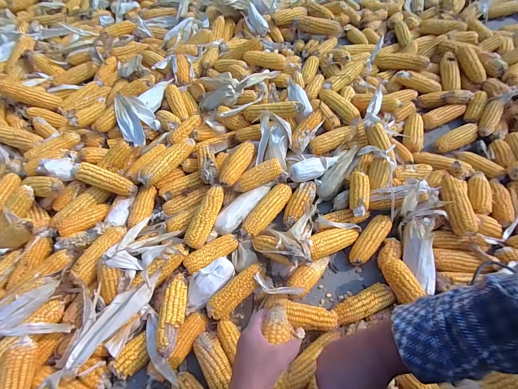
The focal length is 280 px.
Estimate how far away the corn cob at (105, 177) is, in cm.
72.0
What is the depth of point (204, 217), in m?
0.644
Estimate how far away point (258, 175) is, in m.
0.697
